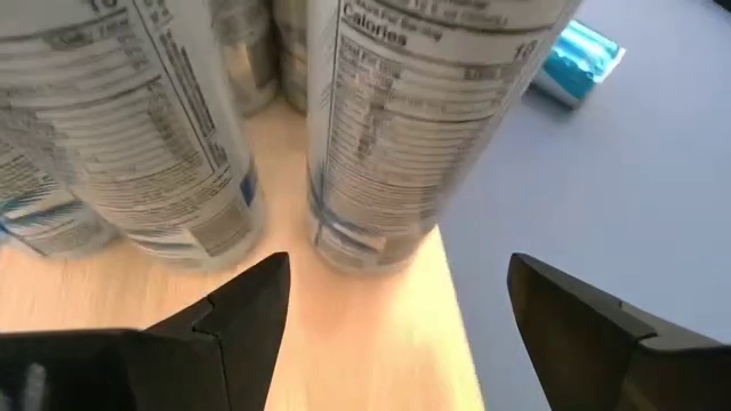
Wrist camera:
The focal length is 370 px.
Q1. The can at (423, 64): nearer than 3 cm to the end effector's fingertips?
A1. no

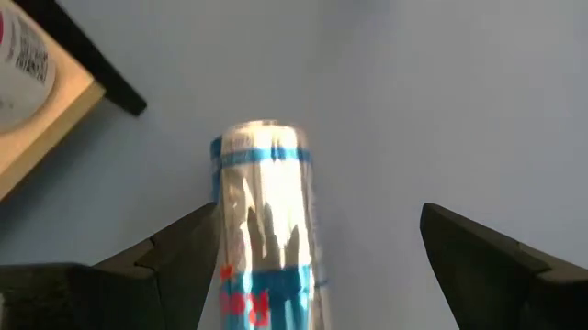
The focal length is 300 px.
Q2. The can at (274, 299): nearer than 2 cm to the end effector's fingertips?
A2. no

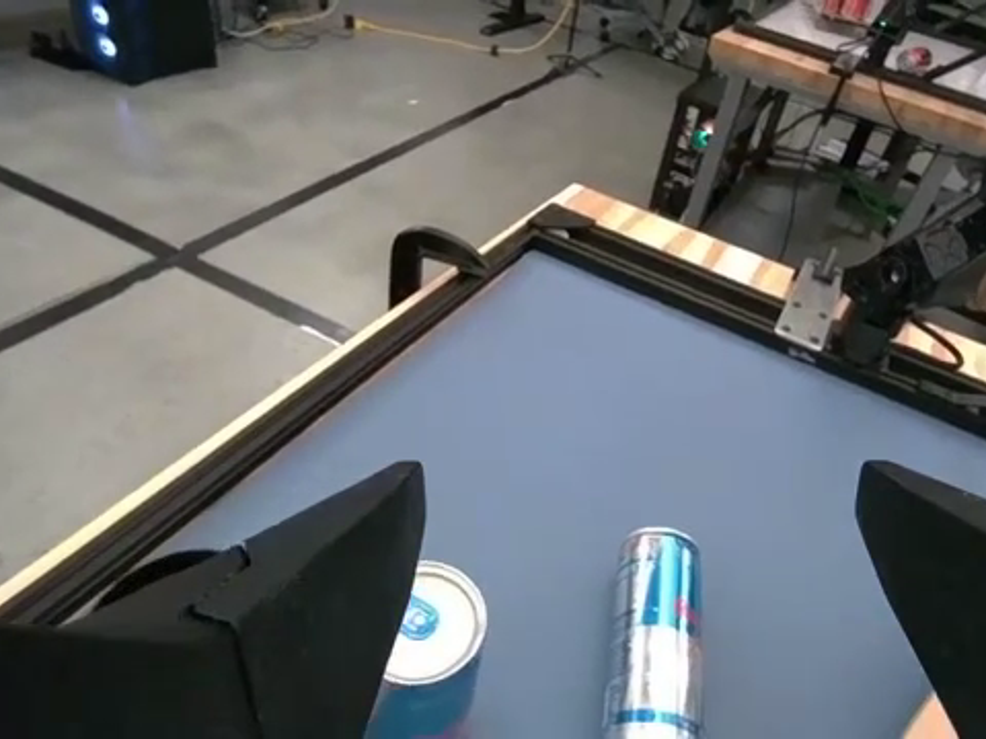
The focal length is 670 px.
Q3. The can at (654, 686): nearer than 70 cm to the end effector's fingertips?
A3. yes

